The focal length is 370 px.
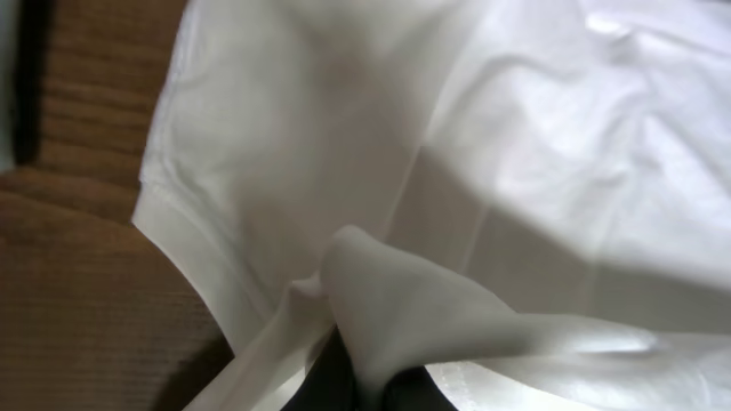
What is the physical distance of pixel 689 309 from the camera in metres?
0.197

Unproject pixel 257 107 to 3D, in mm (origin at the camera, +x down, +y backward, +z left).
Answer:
(-46, -174, 52)

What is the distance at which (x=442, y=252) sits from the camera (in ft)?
0.595

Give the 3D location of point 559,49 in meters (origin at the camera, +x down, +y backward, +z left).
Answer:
(-0.088, -0.207, -0.107)

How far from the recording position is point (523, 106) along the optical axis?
197 mm

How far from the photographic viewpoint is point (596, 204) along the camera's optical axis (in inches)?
7.77

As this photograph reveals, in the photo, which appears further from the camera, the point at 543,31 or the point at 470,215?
the point at 543,31

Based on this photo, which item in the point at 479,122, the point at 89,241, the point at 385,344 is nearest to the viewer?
the point at 385,344

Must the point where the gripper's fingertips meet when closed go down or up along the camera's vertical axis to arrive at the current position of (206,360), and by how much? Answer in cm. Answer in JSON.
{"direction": "down", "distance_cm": 3.2}

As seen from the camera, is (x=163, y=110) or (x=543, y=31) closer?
(x=163, y=110)

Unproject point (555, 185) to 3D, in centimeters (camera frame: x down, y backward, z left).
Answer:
(-1.1, -19.5, -9.9)

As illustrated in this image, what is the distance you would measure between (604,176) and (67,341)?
26.5 cm

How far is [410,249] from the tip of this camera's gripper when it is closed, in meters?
0.087

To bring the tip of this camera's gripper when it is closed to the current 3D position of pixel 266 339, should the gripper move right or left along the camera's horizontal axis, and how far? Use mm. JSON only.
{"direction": "left", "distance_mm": 43}

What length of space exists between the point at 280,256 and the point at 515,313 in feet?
0.381

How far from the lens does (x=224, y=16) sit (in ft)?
0.587

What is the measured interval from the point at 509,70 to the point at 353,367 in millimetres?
184

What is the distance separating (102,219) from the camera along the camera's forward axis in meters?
0.156

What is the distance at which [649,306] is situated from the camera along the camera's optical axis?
19.4 centimetres

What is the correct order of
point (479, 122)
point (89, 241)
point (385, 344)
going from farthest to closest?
1. point (479, 122)
2. point (89, 241)
3. point (385, 344)

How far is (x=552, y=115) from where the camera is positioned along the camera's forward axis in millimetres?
200

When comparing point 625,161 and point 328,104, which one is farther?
point 625,161

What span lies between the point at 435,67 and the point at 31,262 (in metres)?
0.201

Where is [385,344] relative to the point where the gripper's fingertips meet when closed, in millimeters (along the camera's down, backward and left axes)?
(-5, 19, -5)

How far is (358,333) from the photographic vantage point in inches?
3.20

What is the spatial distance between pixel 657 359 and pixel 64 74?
0.317m

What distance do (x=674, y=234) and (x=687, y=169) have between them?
0.128 ft
